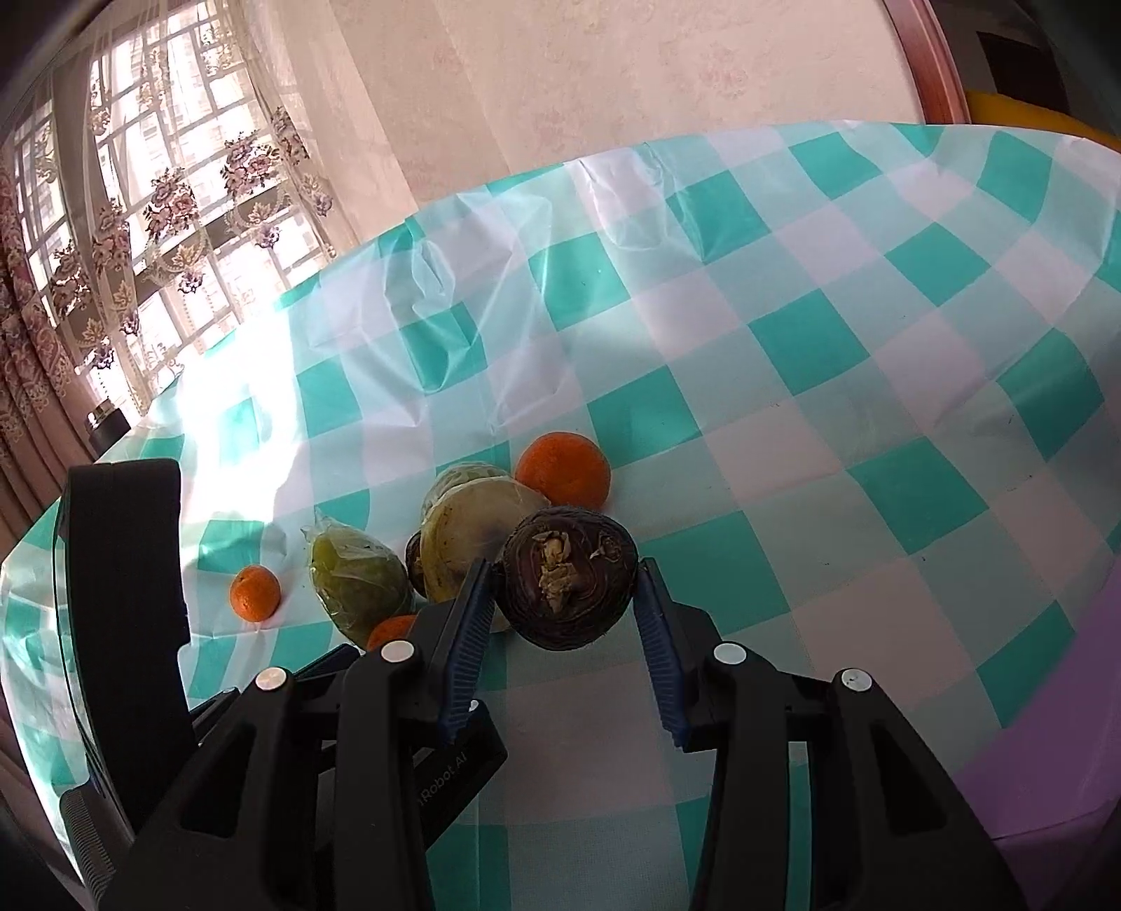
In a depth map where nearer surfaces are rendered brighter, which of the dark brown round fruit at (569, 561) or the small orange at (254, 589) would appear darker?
The small orange.
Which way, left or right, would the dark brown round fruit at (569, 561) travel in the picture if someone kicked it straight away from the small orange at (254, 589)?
Right.
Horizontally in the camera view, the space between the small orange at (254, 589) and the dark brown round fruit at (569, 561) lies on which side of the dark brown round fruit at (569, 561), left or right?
Left.
